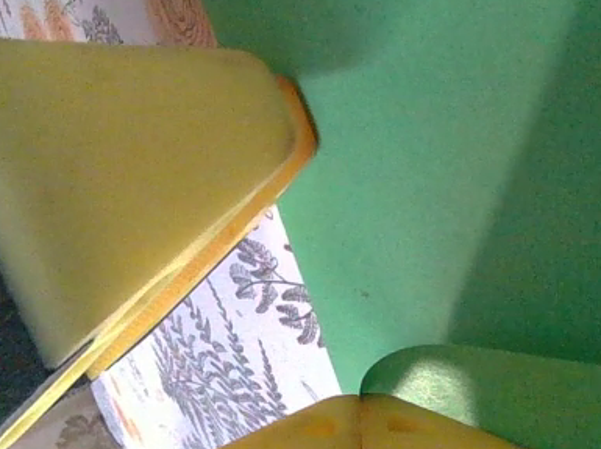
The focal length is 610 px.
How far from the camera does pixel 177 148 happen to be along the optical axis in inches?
2.78

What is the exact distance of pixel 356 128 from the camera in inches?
3.60

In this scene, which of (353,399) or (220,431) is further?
(220,431)

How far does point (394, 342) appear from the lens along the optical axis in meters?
0.11

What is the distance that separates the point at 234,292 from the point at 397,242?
0.262 feet

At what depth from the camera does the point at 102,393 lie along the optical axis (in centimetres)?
55.8

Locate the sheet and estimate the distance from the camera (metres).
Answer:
(553, 55), 0.059 metres

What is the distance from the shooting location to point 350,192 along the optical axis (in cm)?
10.0

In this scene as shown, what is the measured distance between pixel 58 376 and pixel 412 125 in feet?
0.17

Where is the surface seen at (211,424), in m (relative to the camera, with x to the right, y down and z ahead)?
(-0.035, 0.080, 0.250)

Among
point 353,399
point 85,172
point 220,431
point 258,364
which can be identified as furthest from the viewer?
point 220,431

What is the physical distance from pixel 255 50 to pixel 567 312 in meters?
0.07

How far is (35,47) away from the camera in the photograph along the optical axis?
63 millimetres

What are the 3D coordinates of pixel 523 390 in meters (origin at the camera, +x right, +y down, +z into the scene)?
(0.029, 0.022, 0.078)

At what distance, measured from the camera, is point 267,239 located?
0.14 m

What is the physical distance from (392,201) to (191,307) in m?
0.13

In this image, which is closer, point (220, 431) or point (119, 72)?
point (119, 72)

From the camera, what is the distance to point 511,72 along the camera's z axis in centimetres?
6.4
